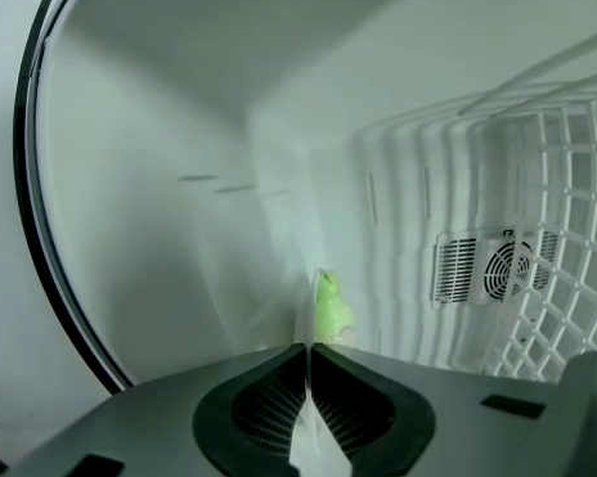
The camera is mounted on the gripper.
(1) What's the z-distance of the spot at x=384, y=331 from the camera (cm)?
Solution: It's roughly 24.5 cm from the lens.
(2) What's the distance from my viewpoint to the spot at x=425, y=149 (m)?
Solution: I'd estimate 0.171 m.
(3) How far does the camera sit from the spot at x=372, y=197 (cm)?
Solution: Approximately 20.1 cm.
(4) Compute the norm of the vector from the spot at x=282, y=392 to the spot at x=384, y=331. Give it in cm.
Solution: Around 21.9 cm.
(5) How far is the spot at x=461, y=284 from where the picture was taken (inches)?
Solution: The camera is 7.8 in from the spot at x=461, y=284.
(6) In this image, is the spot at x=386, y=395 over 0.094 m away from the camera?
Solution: no
